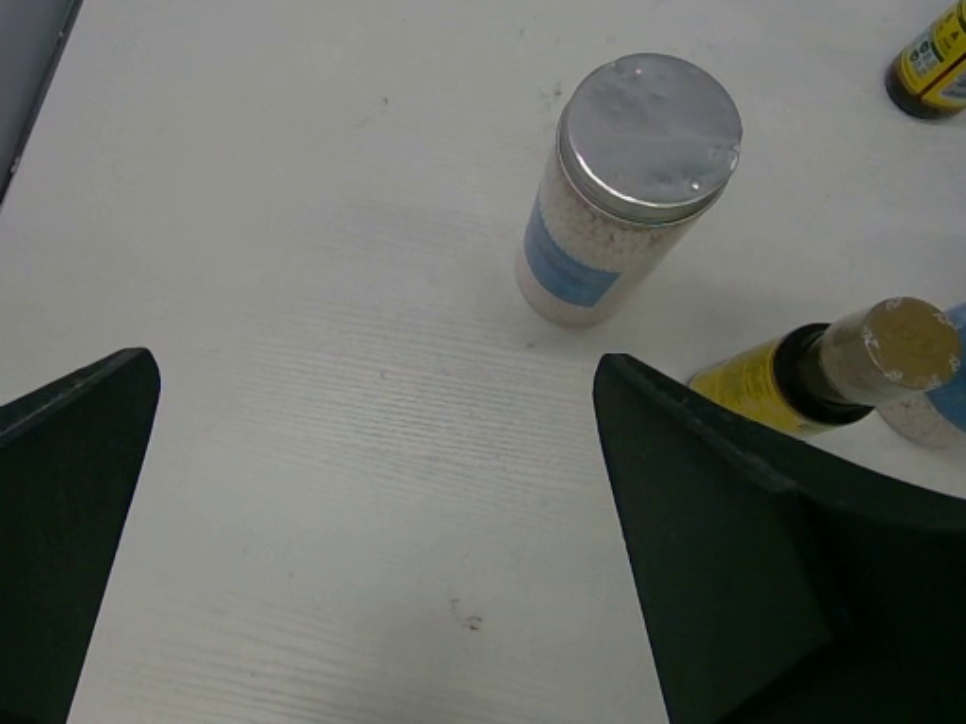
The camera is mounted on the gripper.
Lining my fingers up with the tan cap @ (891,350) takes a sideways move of 14.4 cm to the right.
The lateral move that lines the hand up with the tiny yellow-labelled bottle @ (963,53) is 27.2 cm to the right.
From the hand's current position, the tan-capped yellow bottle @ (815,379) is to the right.
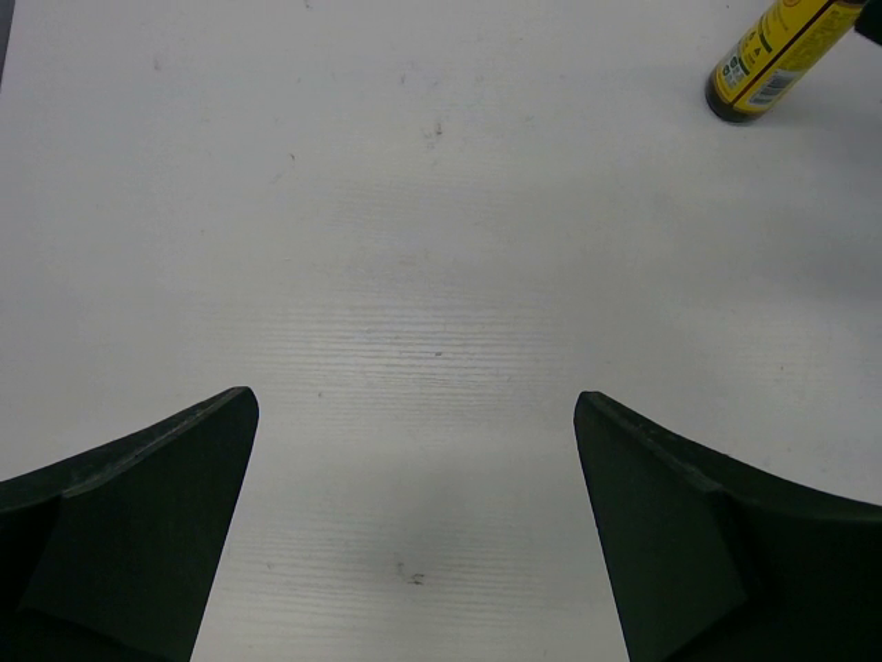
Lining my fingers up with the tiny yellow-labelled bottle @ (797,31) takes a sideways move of 19.4 cm to the right.
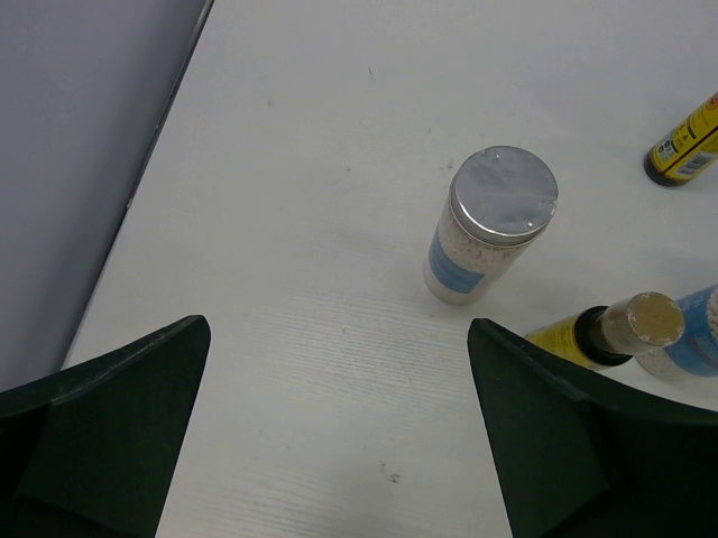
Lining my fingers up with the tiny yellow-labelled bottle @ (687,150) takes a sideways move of 27.6 cm to the right.
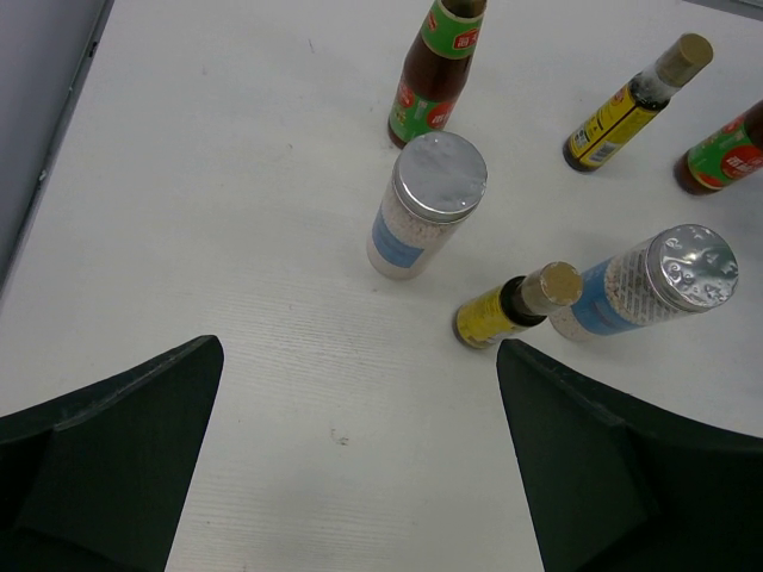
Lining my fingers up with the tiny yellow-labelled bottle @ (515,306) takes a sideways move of 9.7 cm to the right.
